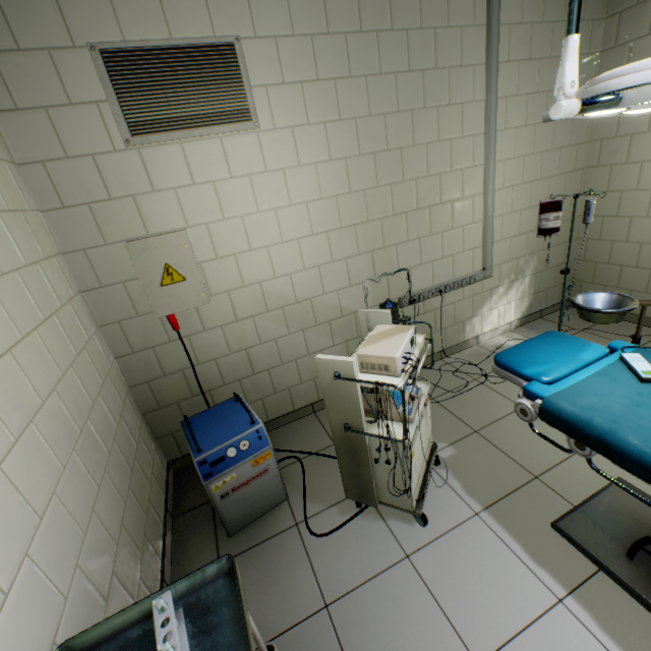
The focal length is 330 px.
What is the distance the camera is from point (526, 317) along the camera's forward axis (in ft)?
12.7

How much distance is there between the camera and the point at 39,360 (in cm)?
140

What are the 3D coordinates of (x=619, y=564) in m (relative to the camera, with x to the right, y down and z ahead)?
(1.44, 1.17, 1.59)

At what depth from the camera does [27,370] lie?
1.30 metres

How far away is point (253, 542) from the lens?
2051 mm

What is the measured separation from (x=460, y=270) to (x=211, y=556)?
3.13 m

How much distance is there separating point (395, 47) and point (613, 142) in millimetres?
2489

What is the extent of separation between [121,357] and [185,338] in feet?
1.45

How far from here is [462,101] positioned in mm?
2703

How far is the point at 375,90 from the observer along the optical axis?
2408 mm

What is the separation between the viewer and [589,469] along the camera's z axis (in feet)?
6.88

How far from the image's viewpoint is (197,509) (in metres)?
2.35

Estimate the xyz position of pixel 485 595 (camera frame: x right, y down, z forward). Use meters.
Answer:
(0.79, 1.33, 1.60)

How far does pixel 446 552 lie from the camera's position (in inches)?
71.1

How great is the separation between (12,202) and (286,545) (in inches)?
94.3

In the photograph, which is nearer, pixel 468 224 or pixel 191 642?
pixel 191 642

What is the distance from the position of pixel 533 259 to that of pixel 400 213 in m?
1.88

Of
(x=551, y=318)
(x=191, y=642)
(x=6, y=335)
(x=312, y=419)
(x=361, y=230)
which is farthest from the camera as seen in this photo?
(x=551, y=318)

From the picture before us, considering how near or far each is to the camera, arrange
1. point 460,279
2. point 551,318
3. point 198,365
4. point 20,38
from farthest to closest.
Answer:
point 551,318 → point 460,279 → point 198,365 → point 20,38

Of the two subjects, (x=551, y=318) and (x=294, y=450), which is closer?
(x=294, y=450)

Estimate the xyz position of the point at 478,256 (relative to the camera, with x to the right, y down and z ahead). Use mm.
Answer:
(1554, -697, 3305)

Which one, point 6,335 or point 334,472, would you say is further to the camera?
point 334,472

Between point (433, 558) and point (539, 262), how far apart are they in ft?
10.8
